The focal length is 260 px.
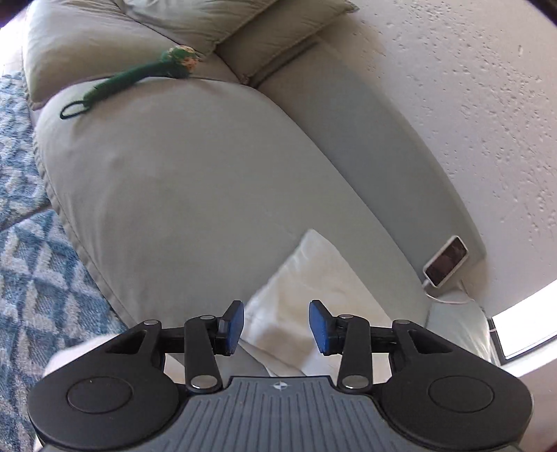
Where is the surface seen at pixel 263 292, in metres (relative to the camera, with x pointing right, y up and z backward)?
(-0.017, -0.047, -0.246)

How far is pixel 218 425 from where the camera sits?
45 millimetres

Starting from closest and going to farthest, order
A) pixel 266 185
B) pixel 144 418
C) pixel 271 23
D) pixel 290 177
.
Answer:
pixel 144 418, pixel 266 185, pixel 290 177, pixel 271 23

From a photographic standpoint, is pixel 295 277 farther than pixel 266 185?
No

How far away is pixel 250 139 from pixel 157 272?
0.315 metres

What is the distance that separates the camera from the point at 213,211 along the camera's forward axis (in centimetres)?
27.9

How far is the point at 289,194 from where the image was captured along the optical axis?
0.422 metres

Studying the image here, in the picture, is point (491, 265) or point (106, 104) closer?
point (106, 104)

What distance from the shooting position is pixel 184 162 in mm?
285

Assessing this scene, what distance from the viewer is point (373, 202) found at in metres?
0.684

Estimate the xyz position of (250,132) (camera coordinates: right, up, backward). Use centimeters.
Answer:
(-5.7, 21.0, -45.4)

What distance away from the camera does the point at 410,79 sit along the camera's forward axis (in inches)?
24.62

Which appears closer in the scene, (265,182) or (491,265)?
(265,182)

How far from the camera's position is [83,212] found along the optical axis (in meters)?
0.203

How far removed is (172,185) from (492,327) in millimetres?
1330

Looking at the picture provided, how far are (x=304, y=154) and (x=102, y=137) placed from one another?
42.7cm

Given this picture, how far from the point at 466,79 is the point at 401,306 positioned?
2.400 feet

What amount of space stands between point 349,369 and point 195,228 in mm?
216

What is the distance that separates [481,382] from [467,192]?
0.876 meters

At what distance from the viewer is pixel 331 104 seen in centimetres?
65.9

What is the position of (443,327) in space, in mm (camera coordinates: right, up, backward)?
(438, -225, -571)

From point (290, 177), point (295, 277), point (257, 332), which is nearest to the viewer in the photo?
point (257, 332)

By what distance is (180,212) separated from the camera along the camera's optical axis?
0.799 feet
